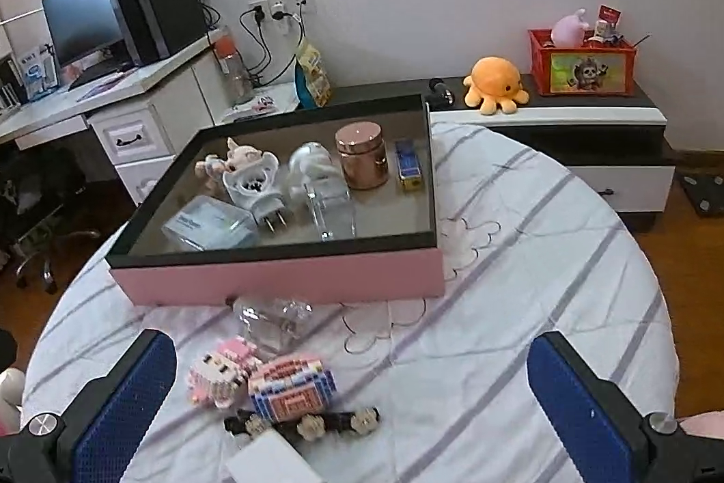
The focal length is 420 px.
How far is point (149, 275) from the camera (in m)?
0.33
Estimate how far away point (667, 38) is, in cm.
109.3
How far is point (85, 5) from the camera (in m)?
1.33
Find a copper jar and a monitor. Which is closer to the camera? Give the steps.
Copper jar: at (362, 147), depth: about 38.8 cm
Monitor: at (81, 20), depth: about 137.6 cm
Depths: 38.8 < 137.6
Answer: copper jar
